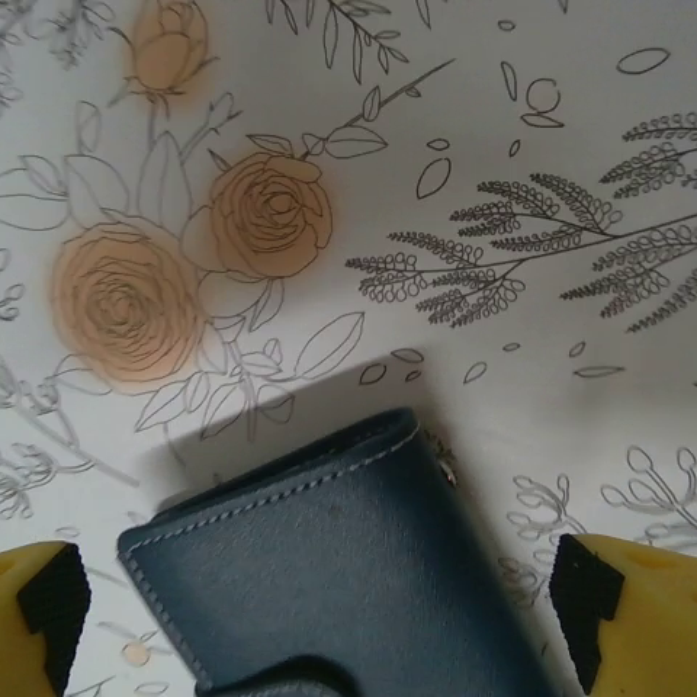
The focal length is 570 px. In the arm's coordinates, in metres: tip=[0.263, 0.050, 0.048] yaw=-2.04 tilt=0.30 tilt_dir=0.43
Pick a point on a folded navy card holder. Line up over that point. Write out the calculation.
Folded navy card holder: pixel (337, 567)
Spot straight below the gripper: (342, 500)
Error right in the image ≈ -0.001 m
Error up in the image ≈ -0.016 m
Image right, in the arm's axes = (cos(yaw), sin(yaw)) = (cos(-2.04), sin(-2.04)) = (-0.452, -0.892)
Image up, in the arm's axes = (-sin(yaw), cos(yaw)) = (0.892, -0.452)
Move = error right · image right + error up · image up = -0.001 · (-0.452, -0.892) + (-0.016) · (0.892, -0.452) = (-0.014, 0.008) m
New position = tip + move = (0.263, 0.050) + (-0.014, 0.008) = (0.249, 0.058) m
Distance to move = √((-0.014)² + 0.008²) = 0.016 m
Lined up to begin with (within 0.02 m)? 0.016 < 0.02, so yes
